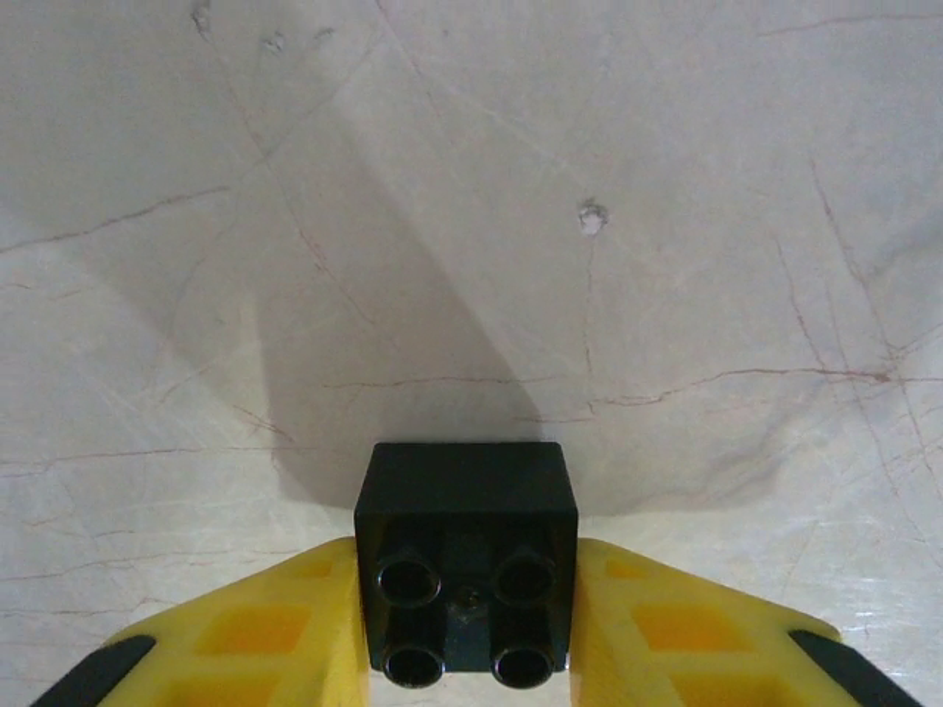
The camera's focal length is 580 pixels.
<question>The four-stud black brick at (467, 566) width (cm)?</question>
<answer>3.1 centimeters</answer>
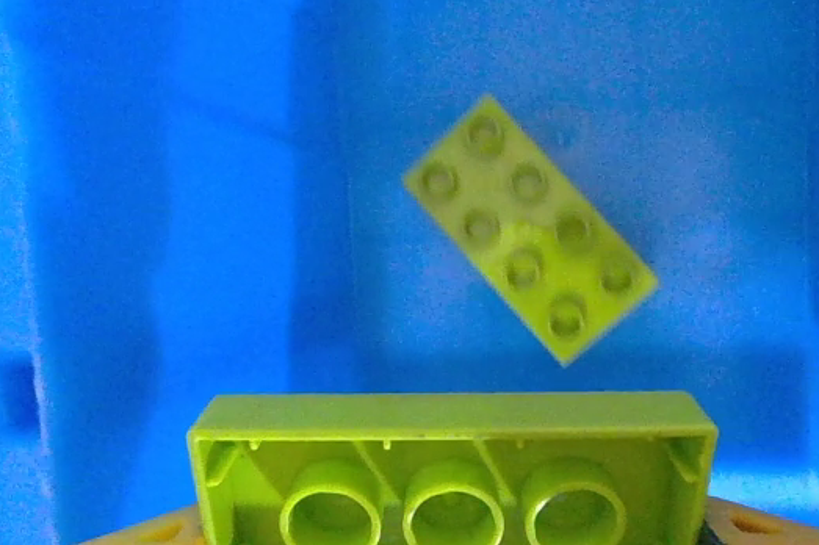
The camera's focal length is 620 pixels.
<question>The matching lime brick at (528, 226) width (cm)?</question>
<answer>3.1 centimeters</answer>
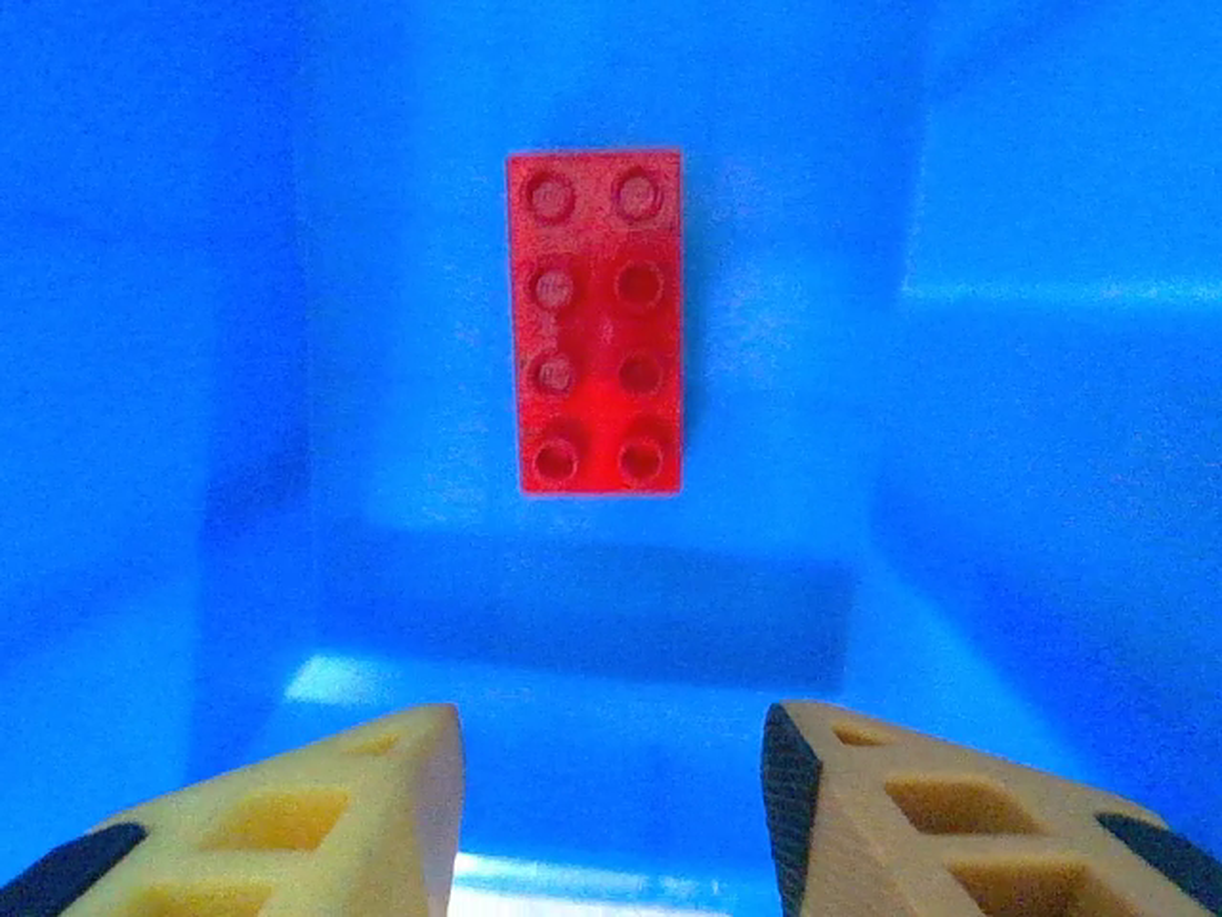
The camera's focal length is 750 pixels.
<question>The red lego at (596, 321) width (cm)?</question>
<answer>3.2 centimeters</answer>
